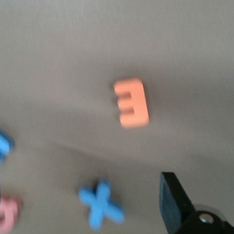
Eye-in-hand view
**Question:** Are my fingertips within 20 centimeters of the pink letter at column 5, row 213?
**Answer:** Yep

